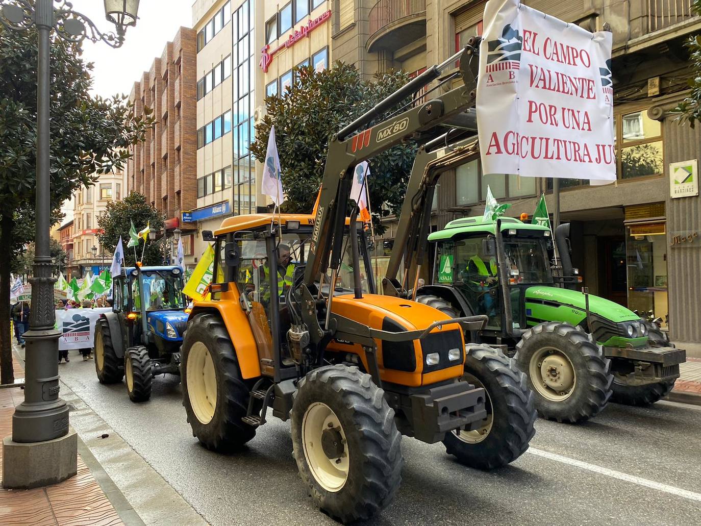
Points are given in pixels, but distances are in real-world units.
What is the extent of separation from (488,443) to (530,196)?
1055 centimetres

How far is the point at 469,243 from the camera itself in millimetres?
8297

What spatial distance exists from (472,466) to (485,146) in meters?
3.14

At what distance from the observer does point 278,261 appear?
208 inches

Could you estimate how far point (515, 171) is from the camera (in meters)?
3.49

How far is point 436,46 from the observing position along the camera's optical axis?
16.3 metres

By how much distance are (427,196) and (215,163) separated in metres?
29.7

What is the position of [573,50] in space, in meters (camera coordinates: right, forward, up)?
(1.69, 3.92, 1.61)

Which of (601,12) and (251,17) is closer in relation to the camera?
(601,12)

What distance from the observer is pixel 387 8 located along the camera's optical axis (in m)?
18.0

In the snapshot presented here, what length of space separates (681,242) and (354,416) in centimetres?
1016

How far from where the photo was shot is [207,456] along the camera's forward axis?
5.67 m

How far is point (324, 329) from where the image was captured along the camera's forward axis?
192 inches

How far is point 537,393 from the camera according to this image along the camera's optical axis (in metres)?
6.91

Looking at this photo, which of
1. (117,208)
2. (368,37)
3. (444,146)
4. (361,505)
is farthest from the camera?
(117,208)

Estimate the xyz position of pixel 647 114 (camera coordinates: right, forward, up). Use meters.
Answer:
(6.68, 11.63, 3.35)

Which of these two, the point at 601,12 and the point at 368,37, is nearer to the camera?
the point at 601,12

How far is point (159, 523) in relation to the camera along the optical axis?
409cm

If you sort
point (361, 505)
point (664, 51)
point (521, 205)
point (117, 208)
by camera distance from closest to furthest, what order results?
point (361, 505) < point (664, 51) < point (521, 205) < point (117, 208)

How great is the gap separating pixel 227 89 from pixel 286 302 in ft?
98.2

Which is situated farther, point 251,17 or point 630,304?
point 251,17

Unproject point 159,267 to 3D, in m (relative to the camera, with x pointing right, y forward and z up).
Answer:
(-3.85, 10.41, -0.09)

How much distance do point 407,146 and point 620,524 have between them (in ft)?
33.1
